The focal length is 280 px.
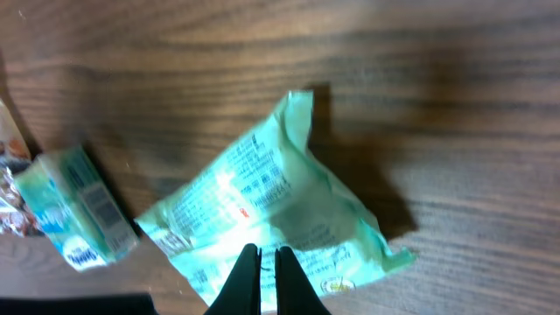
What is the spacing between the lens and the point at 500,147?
3.60 inches

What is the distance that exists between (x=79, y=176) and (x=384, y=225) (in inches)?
6.90

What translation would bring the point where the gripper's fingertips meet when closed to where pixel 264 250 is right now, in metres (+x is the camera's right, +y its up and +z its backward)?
(-0.005, -0.004, -0.021)

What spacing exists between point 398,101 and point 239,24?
0.224ft

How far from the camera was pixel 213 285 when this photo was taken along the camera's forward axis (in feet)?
0.458

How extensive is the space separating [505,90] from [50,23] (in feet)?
0.711

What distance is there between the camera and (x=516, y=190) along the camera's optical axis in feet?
0.307

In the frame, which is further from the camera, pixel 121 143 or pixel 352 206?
pixel 121 143

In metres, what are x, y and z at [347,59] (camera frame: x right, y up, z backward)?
(0.025, 0.034, -0.101)

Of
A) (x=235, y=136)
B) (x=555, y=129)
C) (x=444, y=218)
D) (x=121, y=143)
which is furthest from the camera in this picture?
(x=121, y=143)

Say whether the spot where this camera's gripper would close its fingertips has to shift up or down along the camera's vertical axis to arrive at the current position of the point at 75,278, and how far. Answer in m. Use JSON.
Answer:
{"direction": "down", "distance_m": 0.079}

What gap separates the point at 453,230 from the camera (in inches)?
4.19

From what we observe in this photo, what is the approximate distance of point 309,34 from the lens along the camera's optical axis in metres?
0.104

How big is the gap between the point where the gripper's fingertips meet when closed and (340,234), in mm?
25

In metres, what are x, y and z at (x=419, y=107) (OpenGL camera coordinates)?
(0.049, 0.017, -0.097)

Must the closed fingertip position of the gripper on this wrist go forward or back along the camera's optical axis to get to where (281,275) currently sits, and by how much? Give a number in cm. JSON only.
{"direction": "back", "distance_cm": 2.2}

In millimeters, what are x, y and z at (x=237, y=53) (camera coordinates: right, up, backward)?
(-17, 43, -118)

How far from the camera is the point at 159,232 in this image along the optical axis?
0.144m

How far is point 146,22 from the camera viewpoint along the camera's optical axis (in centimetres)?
13.1

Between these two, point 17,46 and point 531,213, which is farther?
point 17,46

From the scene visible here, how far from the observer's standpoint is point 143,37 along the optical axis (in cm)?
13.4

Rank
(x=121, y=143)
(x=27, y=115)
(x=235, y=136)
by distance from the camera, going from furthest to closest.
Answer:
1. (x=27, y=115)
2. (x=121, y=143)
3. (x=235, y=136)

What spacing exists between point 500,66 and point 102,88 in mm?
181

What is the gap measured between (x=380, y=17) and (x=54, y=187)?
0.633 feet

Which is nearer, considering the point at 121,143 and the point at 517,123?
the point at 517,123

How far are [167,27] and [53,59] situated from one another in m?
0.092

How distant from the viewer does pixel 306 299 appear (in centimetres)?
6.0
